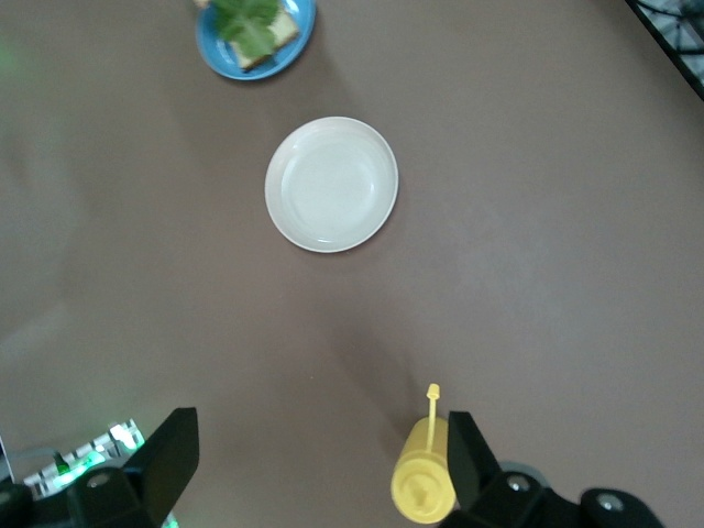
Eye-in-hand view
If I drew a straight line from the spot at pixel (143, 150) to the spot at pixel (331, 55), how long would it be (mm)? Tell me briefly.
Around 358 mm.

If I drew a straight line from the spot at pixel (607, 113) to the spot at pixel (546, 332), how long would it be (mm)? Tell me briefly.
Around 295 mm.

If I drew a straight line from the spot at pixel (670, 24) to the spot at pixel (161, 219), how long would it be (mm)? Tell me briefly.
Around 774 mm.

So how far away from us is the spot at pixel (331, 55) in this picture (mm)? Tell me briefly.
Maybe 654 mm.

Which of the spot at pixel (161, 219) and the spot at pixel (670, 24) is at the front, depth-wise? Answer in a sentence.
It's the spot at pixel (670, 24).

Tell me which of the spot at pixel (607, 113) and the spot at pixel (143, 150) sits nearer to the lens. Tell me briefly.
the spot at pixel (607, 113)

